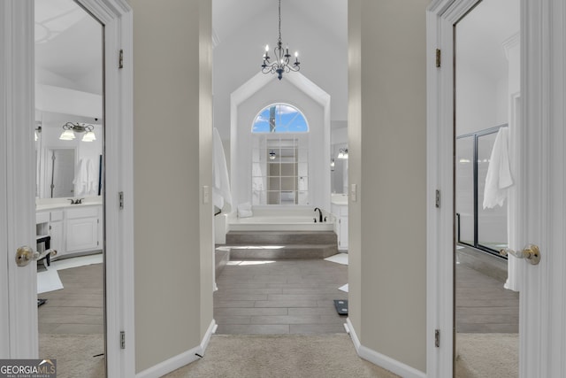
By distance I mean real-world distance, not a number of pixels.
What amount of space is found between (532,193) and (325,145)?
16.4 feet

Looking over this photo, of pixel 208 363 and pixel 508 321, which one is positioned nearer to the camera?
pixel 508 321

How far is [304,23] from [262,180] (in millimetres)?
3258

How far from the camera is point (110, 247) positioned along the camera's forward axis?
1.59m

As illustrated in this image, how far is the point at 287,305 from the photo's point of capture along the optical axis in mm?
2852

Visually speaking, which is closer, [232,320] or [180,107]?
[180,107]

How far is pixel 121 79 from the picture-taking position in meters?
1.60

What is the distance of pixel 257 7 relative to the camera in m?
5.66

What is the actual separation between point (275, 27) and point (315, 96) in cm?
160

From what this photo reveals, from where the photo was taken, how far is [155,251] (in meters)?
1.79

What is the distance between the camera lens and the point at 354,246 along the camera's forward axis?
2.18 metres

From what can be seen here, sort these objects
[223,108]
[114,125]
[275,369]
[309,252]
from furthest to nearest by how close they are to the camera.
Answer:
[223,108]
[309,252]
[275,369]
[114,125]

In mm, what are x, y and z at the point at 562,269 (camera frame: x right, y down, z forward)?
(861, 248, 917)

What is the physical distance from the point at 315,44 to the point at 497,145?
5.26 meters

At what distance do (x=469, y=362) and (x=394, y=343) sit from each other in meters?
0.41

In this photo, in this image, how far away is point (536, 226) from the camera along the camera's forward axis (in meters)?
1.00

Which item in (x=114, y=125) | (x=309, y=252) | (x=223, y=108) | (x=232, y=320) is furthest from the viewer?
(x=223, y=108)

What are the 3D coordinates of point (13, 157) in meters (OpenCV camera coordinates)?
(-0.89, -0.11, 0.98)

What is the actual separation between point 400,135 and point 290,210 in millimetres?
4502

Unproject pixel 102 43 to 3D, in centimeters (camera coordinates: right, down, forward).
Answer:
(-96, -77, 157)

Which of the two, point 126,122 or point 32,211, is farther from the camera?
point 126,122

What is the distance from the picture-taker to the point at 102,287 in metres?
1.59

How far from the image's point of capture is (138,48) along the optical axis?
1697mm
